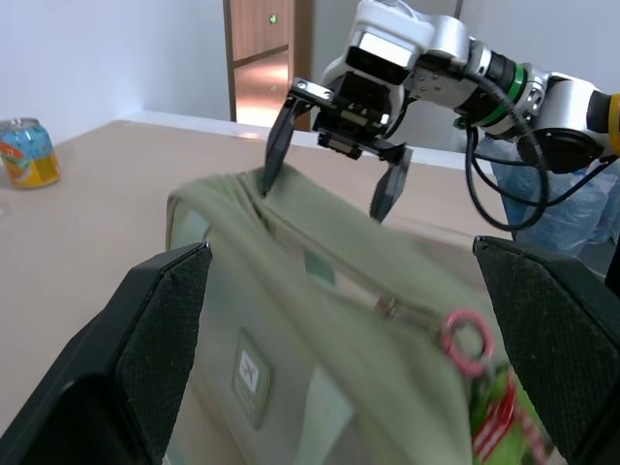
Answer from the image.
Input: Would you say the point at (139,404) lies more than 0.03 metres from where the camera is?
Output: yep
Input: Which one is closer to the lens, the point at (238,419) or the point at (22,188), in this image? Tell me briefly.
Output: It looks like the point at (238,419) is nearer.
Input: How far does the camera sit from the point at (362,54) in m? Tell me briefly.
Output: I'd say 0.251 metres.
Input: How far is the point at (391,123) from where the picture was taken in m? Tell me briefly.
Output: Maybe 0.299 metres.
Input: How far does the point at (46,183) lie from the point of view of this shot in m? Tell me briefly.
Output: 0.542 metres or so.
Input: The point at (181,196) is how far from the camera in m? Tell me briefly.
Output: The point at (181,196) sits about 0.235 metres away.
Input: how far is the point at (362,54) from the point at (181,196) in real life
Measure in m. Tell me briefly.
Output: Somewhere around 0.149 metres.
